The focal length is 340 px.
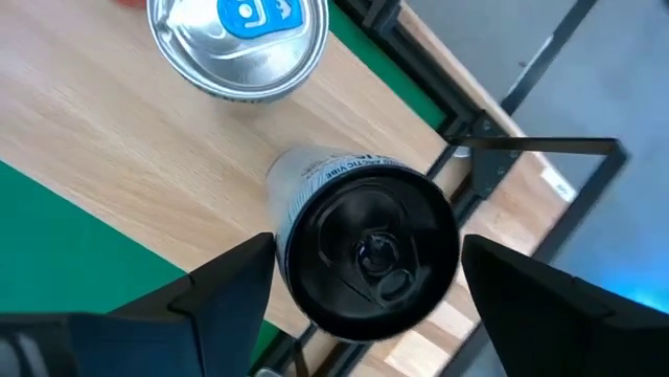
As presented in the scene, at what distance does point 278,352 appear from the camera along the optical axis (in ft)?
0.859

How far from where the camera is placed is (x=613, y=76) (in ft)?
3.171

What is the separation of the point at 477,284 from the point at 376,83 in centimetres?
18.1

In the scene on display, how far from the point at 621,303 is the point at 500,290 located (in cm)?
2.5

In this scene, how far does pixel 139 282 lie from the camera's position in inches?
10.68

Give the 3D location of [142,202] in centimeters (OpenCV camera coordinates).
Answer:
(-13.0, 0.9, 22.1)

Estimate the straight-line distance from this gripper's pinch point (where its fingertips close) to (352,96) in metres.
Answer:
0.157

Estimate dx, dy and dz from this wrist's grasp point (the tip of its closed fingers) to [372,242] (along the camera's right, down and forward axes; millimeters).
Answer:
(-1, -3, -13)

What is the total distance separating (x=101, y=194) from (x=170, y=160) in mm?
48

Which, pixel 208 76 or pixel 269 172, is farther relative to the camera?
pixel 269 172

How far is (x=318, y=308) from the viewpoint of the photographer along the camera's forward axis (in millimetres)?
99

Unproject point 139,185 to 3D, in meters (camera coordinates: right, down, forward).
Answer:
(-0.131, -0.002, 0.219)

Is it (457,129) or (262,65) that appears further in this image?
(457,129)

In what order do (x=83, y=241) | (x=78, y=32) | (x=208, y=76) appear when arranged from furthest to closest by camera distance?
1. (x=83, y=241)
2. (x=78, y=32)
3. (x=208, y=76)

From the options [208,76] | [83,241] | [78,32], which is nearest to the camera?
[208,76]

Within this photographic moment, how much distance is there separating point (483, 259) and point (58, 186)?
245mm

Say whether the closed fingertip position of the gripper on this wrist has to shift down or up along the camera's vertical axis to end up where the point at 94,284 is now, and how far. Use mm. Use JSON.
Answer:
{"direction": "down", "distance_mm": 56}

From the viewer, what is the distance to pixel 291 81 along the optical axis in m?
0.104

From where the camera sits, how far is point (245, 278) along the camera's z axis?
0.263 feet

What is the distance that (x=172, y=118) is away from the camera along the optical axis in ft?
0.714

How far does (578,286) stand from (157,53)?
240 mm

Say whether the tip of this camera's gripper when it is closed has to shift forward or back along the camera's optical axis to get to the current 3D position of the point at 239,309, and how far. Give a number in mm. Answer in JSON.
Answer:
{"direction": "back", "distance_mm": 31}

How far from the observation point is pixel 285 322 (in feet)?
0.825

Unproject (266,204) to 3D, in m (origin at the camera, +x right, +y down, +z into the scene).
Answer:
(-0.052, 0.011, 0.239)

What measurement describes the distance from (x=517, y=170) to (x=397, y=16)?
0.178 m

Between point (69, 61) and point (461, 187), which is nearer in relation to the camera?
point (69, 61)

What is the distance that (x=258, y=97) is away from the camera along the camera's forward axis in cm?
10.3
